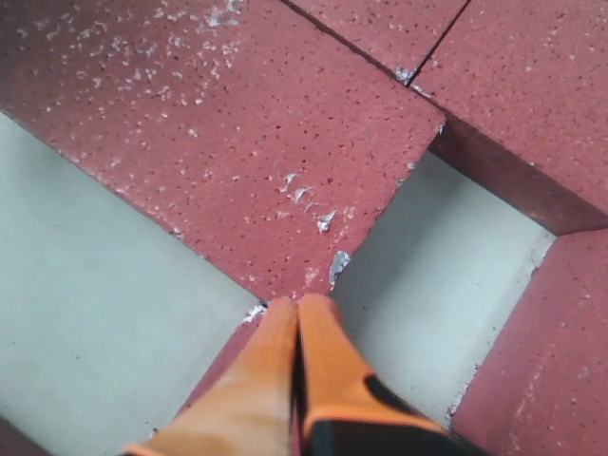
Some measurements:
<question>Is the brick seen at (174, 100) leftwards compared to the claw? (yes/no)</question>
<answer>Yes.</answer>
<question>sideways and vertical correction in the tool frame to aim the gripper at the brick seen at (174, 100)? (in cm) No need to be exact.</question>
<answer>6 cm left; 4 cm up.</answer>
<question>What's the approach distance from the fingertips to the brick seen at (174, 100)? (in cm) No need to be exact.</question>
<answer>About 12 cm.</answer>
